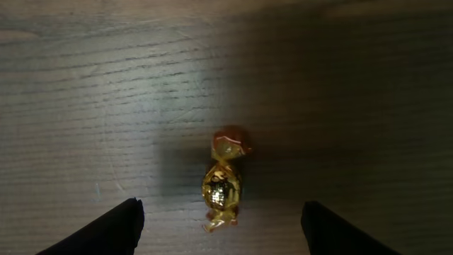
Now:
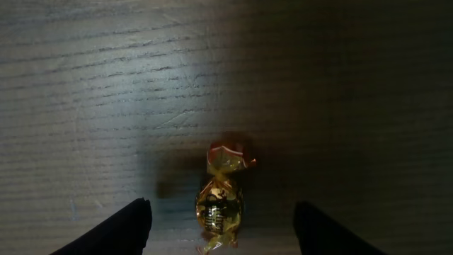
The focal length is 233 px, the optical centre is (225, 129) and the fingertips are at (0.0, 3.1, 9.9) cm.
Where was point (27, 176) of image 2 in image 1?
[61, 163]
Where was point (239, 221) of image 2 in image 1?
[238, 199]
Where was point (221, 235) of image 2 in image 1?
[223, 212]
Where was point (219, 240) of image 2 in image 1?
[221, 218]
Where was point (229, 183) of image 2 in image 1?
[230, 167]
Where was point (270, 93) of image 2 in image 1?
[263, 93]
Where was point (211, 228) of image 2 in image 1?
[215, 205]
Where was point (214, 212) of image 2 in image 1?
[217, 191]
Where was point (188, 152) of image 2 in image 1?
[196, 143]
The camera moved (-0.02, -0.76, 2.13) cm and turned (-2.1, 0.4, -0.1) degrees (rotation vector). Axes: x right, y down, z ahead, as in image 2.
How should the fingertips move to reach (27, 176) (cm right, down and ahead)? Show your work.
Same point in image 1: (61, 163)
Lens distortion: small
Without the rotation = (61, 163) rotated by (2.1, -0.4, 0.1) degrees = (59, 154)
Disparity in x = 59 - 27 = 32 px
Pixels from centre = 59 - 225 = -166 px
Depth = (focal length × move right - pixels from centre × move ahead) / disparity = (233 × (-0.02) - (-166) × 2.13) / 32 = (-4.66 - (-353.58)) / 32 = 348.92 / 32 = 10.9 cm
Right of the camera = (x - centre x) × depth / focal length = (27 - 225) × 10.9 / 233 = -9.3 cm
Down from the camera = (y - centre y) × depth / focal length = (176 - 129) × 10.9 / 233 = 2.2 cm
Offset = (right, down, depth) - fingertips = (-9.3, 2.2, 10.9) - (0.0, 3.1, 9.9) = (-9.3, -0.9, 1.0) cm
Between the fingers? no
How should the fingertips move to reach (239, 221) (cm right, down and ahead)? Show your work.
Same point in image 1: (238, 199)
Lens distortion: small
Without the rotation = (238, 199) rotated by (2.1, -0.4, 0.1) degrees = (236, 190)
Disparity in y = 190 - 221 = -31 px
Pixels from centre = 190 - 129 = 61 px
Depth = (focal length × move down - pixels from centre × move ahead) / disparity = (233 × (-0.76) - 61 × 2.13) / (-31) = (-177.08 - 129.93) / (-31) = -307.01 / (-31) = 9.9 cm
Right of the camera = (x - centre x) × depth / focal length = (239 - 225) × 9.9 / 233 = 0.6 cm
Down from the camera = (y - centre y) × depth / focal length = (221 - 129) × 9.9 / 233 = 3.9 cm
Offset = (right, down, depth) - fingertips = (0.6, 3.9, 9.9) - (0.0, 3.1, 9.9) = (0.6, 0.8, 0.0) cm
Between the fingers? yes
